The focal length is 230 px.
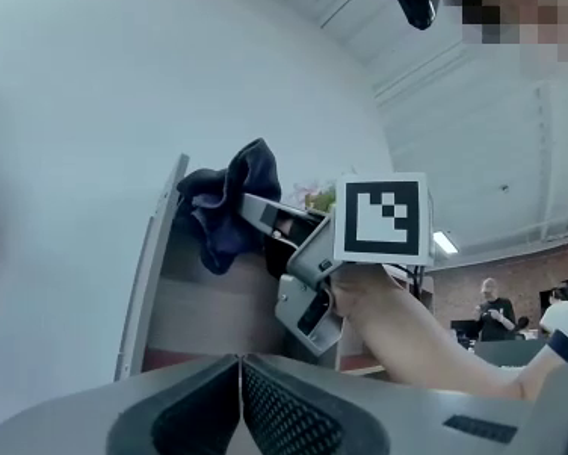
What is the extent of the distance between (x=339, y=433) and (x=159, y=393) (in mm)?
58

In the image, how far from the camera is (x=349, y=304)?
197mm

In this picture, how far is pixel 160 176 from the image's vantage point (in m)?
0.38

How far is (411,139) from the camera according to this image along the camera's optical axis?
7.470 feet

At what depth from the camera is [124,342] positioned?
265 mm

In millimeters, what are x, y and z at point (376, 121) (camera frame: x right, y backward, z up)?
(590, -1347, 655)

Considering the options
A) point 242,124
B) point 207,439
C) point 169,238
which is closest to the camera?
point 207,439

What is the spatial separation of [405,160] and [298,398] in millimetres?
2977

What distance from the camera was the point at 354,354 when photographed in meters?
0.59

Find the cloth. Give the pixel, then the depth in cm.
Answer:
(231, 209), 25.3 cm

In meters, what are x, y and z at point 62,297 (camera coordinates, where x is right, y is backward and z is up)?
(-0.317, -0.228, -0.100)

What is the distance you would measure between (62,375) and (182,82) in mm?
650

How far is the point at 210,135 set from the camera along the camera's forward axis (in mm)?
487

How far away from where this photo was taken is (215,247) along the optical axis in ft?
0.84

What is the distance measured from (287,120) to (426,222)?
25.74 inches

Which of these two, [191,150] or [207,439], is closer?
[207,439]

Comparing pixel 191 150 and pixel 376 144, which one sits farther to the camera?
pixel 376 144

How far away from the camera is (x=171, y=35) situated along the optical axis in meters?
0.51
